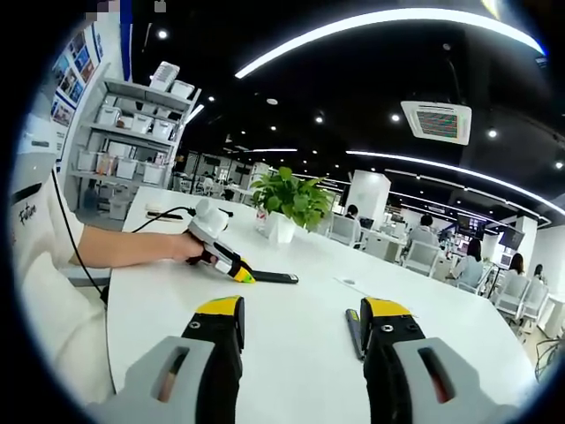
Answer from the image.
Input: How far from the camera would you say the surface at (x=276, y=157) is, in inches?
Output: 210.9 in.
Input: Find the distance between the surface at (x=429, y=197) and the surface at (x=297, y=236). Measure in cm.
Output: 576.2 cm.
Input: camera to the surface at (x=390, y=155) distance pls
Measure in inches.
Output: 156.8 in.
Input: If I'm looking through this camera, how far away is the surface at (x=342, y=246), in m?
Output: 1.145 m.
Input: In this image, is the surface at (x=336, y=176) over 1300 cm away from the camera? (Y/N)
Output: N.
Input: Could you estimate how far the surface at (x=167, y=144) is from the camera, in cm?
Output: 174.4 cm.
